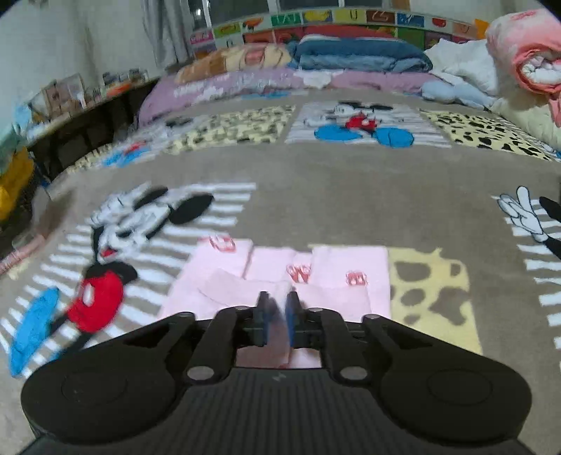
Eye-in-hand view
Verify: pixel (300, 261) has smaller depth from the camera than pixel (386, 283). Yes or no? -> no
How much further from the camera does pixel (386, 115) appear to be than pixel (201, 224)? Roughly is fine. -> 236 millimeters
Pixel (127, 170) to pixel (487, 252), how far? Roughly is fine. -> 623 millimeters
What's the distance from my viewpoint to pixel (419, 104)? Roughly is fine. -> 595 millimeters
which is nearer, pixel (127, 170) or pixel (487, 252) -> pixel (487, 252)
